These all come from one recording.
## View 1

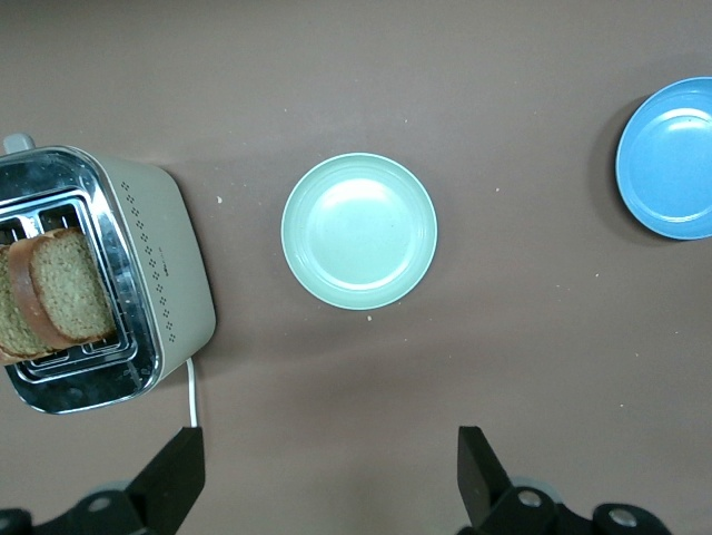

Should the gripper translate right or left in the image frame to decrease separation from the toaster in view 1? left
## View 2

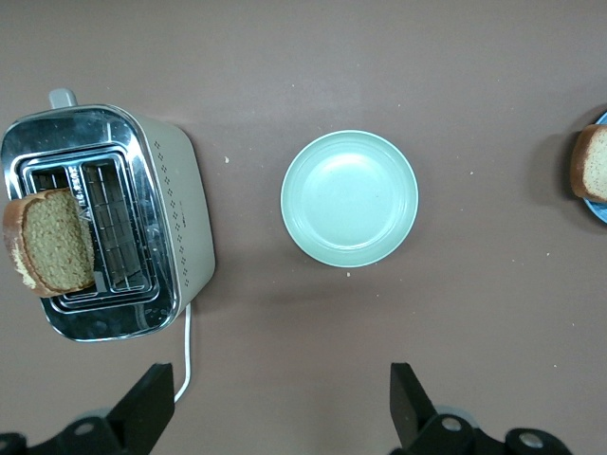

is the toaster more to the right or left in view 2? left
